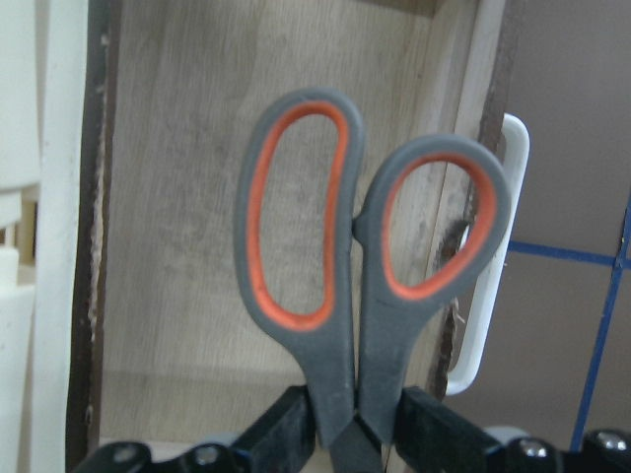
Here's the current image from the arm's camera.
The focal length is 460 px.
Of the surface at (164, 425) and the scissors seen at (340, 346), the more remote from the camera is the surface at (164, 425).
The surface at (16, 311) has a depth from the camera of 6.1 inches.
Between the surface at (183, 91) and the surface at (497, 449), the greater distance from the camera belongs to the surface at (183, 91).
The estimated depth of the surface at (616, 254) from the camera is 15.4 inches.
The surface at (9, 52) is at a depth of 5.8 inches.
